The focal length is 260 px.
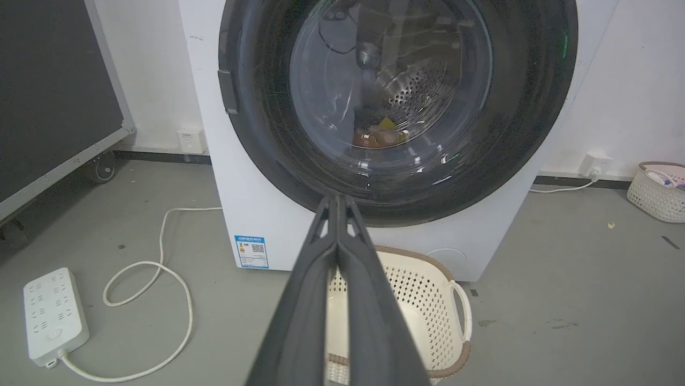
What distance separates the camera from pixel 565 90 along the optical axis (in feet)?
1.142

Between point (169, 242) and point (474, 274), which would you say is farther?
point (169, 242)

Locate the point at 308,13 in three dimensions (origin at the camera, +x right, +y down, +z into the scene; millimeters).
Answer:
(-48, -246, 367)

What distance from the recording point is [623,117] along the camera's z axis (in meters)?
0.952

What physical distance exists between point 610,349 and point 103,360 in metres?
1.089

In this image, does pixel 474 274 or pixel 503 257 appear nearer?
pixel 474 274

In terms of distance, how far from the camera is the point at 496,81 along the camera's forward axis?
0.378 meters

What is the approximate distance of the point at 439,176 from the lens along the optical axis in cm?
45.4

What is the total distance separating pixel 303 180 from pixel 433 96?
26.7 cm

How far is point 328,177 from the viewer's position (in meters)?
0.475

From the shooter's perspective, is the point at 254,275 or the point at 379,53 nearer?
the point at 379,53

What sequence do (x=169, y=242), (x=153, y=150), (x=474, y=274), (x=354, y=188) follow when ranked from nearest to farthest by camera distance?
1. (x=354, y=188)
2. (x=474, y=274)
3. (x=169, y=242)
4. (x=153, y=150)

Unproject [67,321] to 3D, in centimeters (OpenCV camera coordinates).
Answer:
(-58.9, 28.8, 52.2)

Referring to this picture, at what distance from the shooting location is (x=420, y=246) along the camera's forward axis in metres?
0.591

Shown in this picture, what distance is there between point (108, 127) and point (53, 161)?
9.64 inches

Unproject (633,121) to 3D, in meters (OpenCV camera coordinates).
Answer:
(1.137, -0.257, 0.958)

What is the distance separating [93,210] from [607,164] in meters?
1.962

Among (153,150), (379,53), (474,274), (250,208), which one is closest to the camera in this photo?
(379,53)

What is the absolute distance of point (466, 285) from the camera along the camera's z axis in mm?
688

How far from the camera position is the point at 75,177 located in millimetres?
1026

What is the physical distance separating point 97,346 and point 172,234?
33.2cm

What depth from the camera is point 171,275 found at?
0.668m

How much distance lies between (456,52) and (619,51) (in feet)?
3.004
